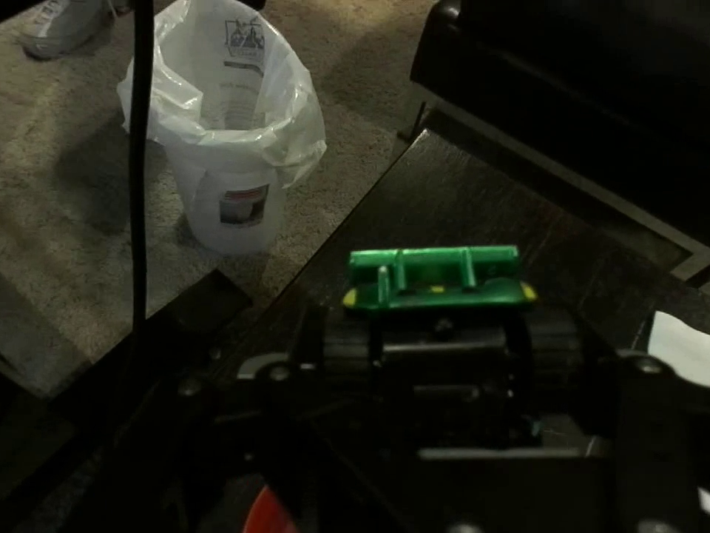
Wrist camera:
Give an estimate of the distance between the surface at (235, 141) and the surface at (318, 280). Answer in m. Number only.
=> 0.233
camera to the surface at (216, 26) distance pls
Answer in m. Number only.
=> 0.723
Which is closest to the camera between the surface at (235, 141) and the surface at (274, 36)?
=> surface at (235, 141)
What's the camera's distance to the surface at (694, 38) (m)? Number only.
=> 0.702
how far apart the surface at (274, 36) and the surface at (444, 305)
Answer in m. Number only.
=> 0.657
